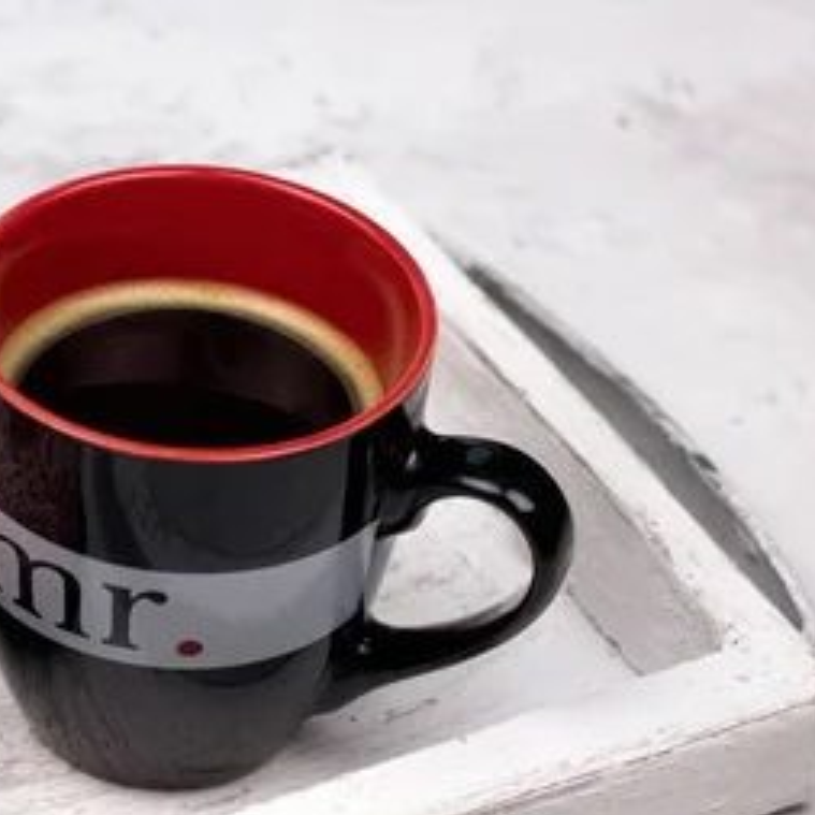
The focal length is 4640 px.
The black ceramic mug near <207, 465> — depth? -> 30.5 in from the camera.
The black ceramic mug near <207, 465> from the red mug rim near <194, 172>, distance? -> About 3.1 in.
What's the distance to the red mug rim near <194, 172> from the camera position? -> Somewhere near 32.7 in.
